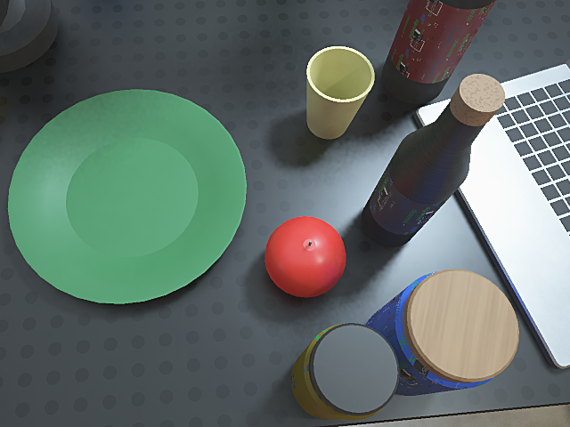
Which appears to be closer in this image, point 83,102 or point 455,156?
point 455,156

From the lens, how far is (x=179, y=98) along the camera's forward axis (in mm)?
564

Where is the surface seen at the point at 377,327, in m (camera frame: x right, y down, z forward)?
(0.078, 0.098, 0.437)

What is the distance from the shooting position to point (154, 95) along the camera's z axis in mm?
564

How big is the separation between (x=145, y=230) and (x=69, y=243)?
0.252ft

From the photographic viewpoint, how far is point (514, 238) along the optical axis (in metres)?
0.541

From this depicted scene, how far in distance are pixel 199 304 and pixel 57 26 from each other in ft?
1.282

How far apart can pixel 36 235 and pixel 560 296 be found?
1.738ft

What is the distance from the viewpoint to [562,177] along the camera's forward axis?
0.573 metres

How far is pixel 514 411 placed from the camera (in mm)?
1119

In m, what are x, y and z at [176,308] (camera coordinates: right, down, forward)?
(-0.108, 0.094, 0.498)

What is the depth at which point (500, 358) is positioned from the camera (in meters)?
0.359

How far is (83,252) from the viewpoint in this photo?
19.89 inches

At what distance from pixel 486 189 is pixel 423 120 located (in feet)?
0.343

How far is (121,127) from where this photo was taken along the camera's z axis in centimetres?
56.1

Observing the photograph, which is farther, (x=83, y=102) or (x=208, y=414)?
(x=83, y=102)

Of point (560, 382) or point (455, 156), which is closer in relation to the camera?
point (455, 156)

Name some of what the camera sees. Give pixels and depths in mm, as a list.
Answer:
- bottle (430,164): 394 mm
- plate (126,196): 535 mm
- jar (448,332): 363 mm
